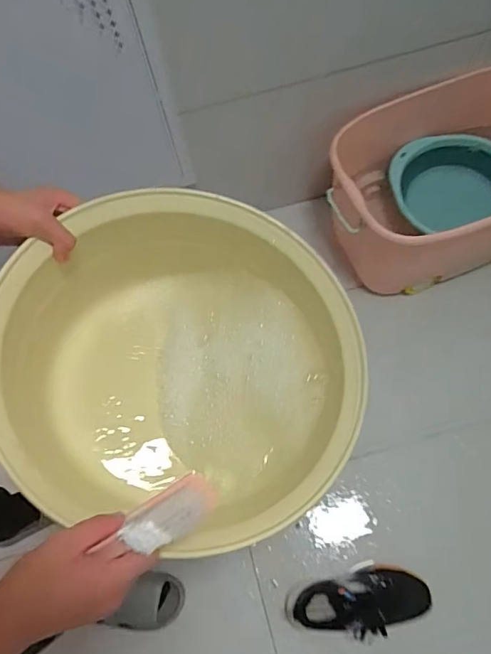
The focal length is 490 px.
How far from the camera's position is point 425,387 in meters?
1.100

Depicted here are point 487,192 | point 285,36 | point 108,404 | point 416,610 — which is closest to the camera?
point 108,404

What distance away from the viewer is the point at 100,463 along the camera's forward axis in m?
0.542

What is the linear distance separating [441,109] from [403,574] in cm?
101.0

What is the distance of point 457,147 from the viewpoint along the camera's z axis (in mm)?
1119

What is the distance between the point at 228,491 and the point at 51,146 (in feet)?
2.500

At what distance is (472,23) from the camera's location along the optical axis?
98.1cm

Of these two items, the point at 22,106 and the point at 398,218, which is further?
the point at 398,218

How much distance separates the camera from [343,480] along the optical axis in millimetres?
1022

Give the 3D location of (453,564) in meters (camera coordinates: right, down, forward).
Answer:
(0.417, 0.477, 0.946)

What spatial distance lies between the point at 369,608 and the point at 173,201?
31.51 inches

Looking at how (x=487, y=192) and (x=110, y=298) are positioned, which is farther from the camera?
(x=487, y=192)

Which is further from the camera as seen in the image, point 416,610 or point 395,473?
point 395,473

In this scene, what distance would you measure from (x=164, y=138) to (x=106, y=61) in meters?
0.183

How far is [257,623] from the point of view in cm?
92.9

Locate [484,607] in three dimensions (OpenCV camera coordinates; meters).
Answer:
(0.455, 0.535, 0.895)

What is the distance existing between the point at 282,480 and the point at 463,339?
2.517 feet

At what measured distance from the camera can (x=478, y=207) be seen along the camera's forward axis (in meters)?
1.110

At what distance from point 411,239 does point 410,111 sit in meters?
0.409

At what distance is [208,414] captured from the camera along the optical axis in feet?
1.854

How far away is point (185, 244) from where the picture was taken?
0.577m

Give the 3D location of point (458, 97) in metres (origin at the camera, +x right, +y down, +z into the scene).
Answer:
(0.473, -0.507, 1.117)

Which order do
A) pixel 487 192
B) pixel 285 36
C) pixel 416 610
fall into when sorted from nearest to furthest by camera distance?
pixel 416 610
pixel 285 36
pixel 487 192
